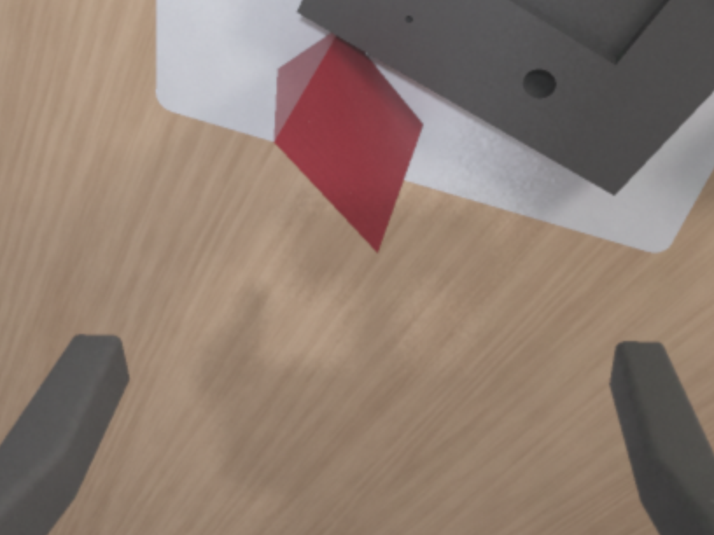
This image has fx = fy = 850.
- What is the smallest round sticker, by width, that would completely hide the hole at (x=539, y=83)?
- 18 millimetres
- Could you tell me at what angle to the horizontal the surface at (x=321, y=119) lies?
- 90°
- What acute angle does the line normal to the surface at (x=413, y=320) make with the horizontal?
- 90°
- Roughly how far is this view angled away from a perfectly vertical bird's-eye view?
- 45°
